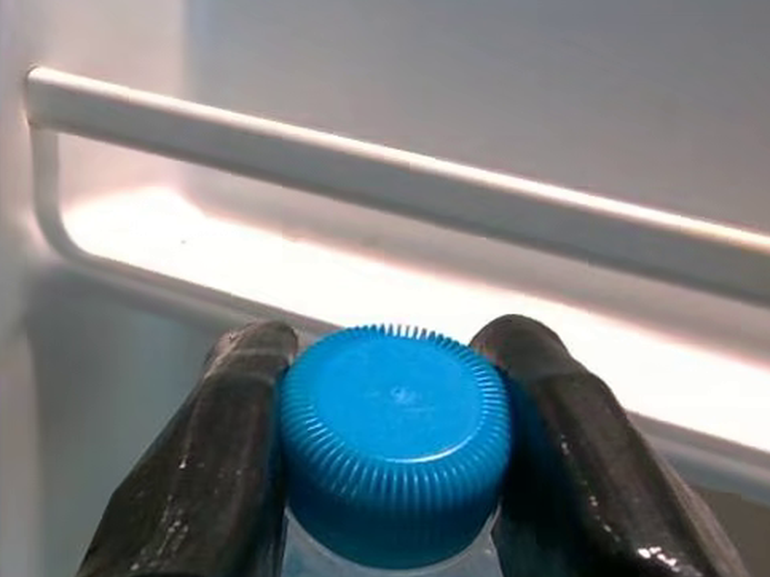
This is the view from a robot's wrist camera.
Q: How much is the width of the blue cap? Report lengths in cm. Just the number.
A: 2.6
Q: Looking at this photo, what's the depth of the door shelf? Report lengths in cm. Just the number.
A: 15.2
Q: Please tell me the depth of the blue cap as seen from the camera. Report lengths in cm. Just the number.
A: 7.2
